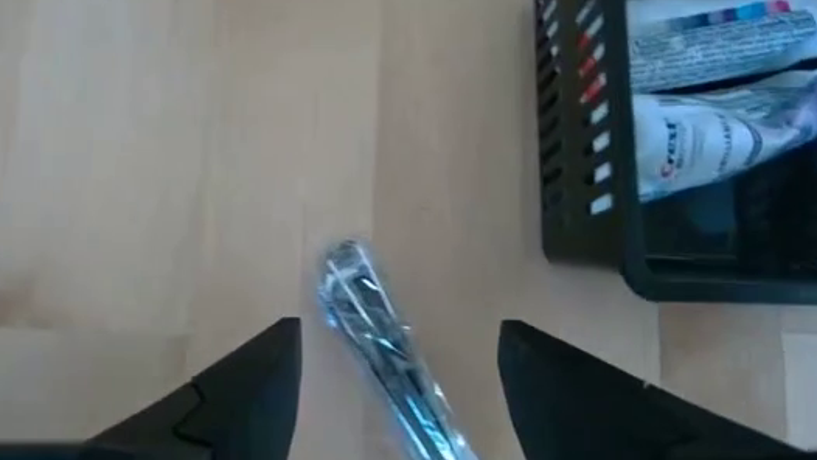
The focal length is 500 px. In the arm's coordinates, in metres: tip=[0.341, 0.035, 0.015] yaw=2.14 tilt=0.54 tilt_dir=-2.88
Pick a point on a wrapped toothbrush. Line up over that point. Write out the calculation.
Wrapped toothbrush: at (392, 373)
Where the gripper would land: (391, 340)
Error right in the image ≈ 0.000 m
Error up in the image ≈ -0.008 m
Image right, in the arm's axes = (cos(yaw), sin(yaw)) = (cos(2.14), sin(2.14)) = (-0.539, 0.842)
Image up, in the arm's axes = (-sin(yaw), cos(yaw)) = (-0.842, -0.539)
Move = error right × image right + error up × image up = 0.000 × (-0.539, 0.842) + (-0.008) × (-0.842, -0.539) = (0.007, 0.004) m
New position = tip + move = (0.341, 0.035) + (0.007, 0.004) = (0.348, 0.039) m
Distance to move = √(0.007² + 0.004²) = 0.008 m
Lined up before moving (within 0.02 m)? 0.008 < 0.02, so yes
